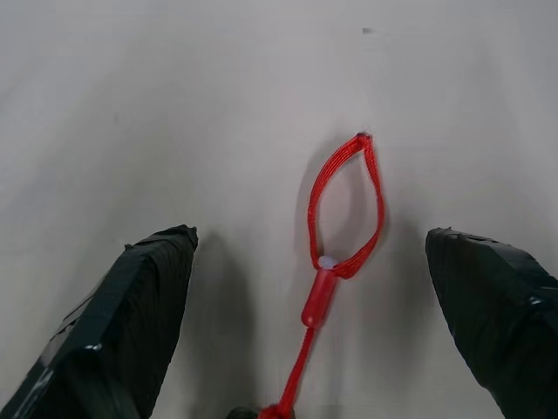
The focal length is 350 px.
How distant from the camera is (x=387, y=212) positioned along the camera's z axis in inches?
4.39

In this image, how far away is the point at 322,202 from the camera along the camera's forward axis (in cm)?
11.4

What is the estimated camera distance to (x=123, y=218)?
0.12m

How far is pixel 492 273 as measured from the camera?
0.227 feet

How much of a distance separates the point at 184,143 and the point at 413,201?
85 millimetres

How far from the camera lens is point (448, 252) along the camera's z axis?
8.5cm

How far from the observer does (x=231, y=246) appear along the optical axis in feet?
0.36

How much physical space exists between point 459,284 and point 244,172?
74 mm

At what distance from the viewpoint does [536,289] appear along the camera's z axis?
0.200 feet

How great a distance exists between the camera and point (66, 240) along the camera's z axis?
11.2 centimetres

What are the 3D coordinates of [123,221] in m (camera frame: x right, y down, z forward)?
(-0.051, 0.004, 0.115)

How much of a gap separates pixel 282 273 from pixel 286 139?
5.1cm

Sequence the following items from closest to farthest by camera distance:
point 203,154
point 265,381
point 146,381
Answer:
point 146,381, point 265,381, point 203,154

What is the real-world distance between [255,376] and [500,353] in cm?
5.8

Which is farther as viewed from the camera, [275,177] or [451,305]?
[275,177]

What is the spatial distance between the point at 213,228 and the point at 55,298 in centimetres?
5.2

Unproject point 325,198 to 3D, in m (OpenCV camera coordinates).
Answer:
(0.017, -0.003, 0.115)

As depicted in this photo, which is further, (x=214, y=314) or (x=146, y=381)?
(x=214, y=314)

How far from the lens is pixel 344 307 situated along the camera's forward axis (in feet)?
0.33

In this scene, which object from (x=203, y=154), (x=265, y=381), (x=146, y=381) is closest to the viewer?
(x=146, y=381)

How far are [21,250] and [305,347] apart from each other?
0.10m

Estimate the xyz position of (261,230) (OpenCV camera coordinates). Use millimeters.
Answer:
(-4, 7, 112)

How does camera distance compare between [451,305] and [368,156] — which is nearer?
[451,305]
